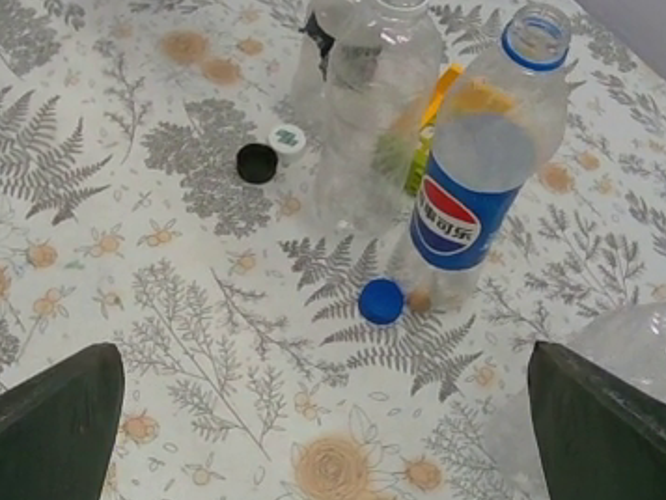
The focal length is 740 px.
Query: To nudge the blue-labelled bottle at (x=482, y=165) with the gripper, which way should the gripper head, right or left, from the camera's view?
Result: right
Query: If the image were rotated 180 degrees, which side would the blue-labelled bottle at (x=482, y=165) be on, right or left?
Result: left
